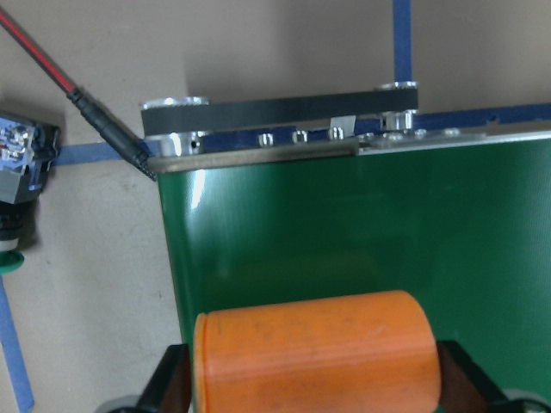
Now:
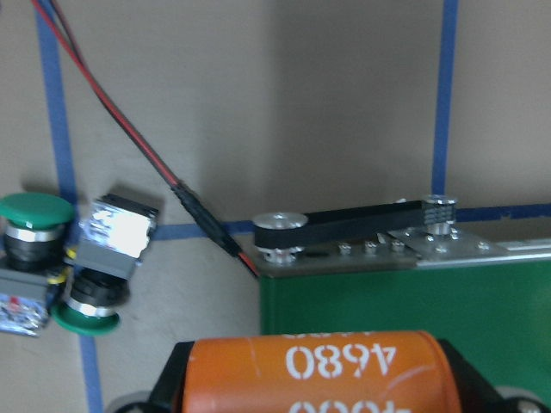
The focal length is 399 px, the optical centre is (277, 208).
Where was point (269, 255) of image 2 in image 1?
[161, 145]
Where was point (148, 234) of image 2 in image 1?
[33, 146]
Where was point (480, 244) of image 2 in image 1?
[448, 131]
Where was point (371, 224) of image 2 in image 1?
[300, 106]
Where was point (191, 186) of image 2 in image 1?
[95, 94]
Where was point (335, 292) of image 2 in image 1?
[252, 192]
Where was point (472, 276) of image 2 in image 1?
[436, 166]
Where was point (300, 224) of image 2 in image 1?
[197, 102]
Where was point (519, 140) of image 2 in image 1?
[503, 22]
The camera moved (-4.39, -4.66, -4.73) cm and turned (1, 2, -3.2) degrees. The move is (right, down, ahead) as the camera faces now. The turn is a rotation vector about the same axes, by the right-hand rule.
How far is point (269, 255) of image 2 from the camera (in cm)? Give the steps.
Same point in image 1: (161, 145)
Lens distortion: small
Corrected for the turn = (161, 145) rotated by (-1, -2, 3.2) degrees = (150, 145)
Parallax in x = 150 - 269 = -119 px
Pixels from centre = 150 - 277 = -127 px
Depth = (focal length * move right - pixels from centre * move ahead) / parallax = (399 * (-4.39) - (-127) * (-4.73)) / (-119) = (-1751.61 - 600.71) / (-119) = -2352.32 / (-119) = 19.8 cm
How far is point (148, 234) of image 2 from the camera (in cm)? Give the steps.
Same point in image 1: (33, 146)
Lens distortion: small
Corrected for the turn = (33, 146) rotated by (-1, -2, 3.2) degrees = (18, 138)
Parallax in x = 18 - 148 = -130 px
Pixels from centre = 18 - 277 = -259 px
Depth = (focal length * move right - pixels from centre * move ahead) / parallax = (399 * (-4.39) - (-259) * (-4.73)) / (-130) = (-1751.61 - 1225.07) / (-130) = -2976.68 / (-130) = 22.9 cm
